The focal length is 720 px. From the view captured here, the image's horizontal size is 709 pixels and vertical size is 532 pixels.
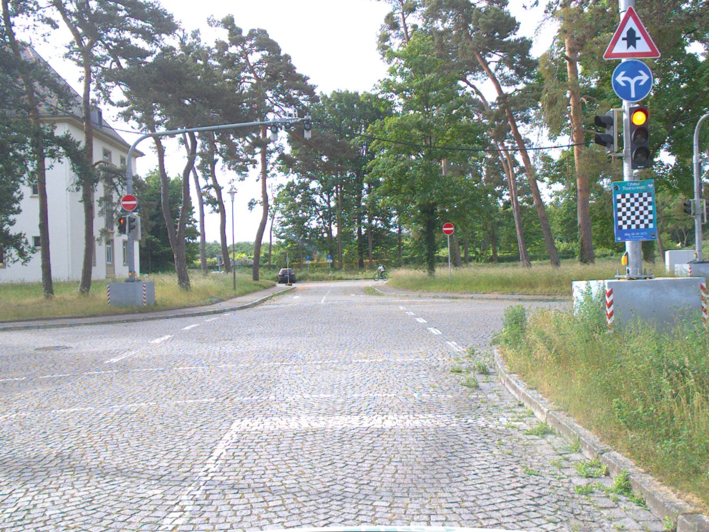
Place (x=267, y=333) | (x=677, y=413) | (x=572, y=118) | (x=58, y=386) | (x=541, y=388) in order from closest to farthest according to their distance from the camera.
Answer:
1. (x=677, y=413)
2. (x=541, y=388)
3. (x=58, y=386)
4. (x=267, y=333)
5. (x=572, y=118)

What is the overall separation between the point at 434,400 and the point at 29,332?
1585 cm

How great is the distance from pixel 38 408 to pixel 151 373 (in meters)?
2.51

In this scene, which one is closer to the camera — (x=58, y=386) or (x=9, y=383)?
(x=58, y=386)

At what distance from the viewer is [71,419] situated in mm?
7780

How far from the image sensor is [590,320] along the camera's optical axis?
28.8ft

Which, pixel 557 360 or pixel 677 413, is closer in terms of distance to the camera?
pixel 677 413

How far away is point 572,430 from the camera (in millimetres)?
6351

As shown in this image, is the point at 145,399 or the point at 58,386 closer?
the point at 145,399

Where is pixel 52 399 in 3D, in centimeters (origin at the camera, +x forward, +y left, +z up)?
(932, 392, -165)

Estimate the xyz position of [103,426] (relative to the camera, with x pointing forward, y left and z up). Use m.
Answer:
(7.38, 2.58, -1.57)

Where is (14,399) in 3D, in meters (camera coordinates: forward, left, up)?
(9.56, 4.51, -1.68)

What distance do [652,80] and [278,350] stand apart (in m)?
7.57

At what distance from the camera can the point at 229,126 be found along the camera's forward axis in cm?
3271

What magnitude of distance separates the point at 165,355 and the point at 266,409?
19.8 ft

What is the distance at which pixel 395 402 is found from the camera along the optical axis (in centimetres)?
805

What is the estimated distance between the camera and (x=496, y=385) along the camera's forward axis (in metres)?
9.12

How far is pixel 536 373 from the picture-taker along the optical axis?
849cm

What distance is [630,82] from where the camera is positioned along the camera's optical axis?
34.2 feet

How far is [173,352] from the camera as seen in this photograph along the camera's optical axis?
44.7 ft

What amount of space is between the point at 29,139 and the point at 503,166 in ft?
168

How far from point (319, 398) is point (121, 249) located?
186 feet

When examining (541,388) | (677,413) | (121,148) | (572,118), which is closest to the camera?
(677,413)
